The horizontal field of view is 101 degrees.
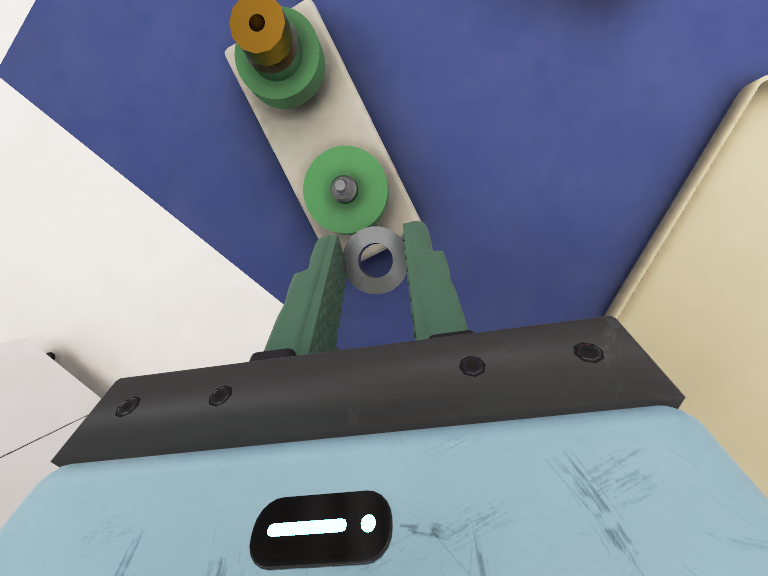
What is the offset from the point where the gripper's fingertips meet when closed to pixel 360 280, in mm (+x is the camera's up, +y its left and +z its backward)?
(-16, 6, 0)

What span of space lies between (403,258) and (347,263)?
0.03 meters

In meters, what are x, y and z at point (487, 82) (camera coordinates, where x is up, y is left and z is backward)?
(0.146, -0.074, -0.226)

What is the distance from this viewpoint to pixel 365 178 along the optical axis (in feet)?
0.62

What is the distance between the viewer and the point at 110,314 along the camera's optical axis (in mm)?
1247

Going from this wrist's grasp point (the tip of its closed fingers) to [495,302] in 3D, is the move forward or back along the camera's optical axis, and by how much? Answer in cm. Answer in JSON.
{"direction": "forward", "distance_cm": 8.8}

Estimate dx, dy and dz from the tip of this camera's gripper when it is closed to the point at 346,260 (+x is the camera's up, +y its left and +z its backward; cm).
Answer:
(-0.7, 1.3, 0.0)

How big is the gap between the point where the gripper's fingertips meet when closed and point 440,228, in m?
0.10

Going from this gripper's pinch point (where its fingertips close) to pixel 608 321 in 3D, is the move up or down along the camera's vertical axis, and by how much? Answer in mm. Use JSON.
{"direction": "down", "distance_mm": 26}

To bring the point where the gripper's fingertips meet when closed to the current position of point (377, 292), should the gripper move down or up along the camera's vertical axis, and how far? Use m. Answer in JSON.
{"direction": "down", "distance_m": 0.022}

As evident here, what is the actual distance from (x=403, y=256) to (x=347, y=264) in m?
0.03

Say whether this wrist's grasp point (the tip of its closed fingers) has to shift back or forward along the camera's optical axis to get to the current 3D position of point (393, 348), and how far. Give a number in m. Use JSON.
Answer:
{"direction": "back", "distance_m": 0.085}

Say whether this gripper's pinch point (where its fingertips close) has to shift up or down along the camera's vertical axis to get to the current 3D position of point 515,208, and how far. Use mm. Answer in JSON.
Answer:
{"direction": "up", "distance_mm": 39}

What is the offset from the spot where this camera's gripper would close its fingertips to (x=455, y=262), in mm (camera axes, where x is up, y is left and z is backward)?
(0, -59, -87)

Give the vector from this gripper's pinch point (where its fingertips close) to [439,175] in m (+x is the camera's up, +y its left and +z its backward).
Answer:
(0.063, -0.046, -0.083)

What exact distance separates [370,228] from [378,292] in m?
0.03

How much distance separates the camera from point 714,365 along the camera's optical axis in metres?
0.23

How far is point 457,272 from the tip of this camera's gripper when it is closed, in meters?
0.11

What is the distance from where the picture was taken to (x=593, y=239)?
0.23 metres

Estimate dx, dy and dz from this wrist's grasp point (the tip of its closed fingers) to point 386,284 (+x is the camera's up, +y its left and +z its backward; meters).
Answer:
(-0.018, -0.006, 0.001)
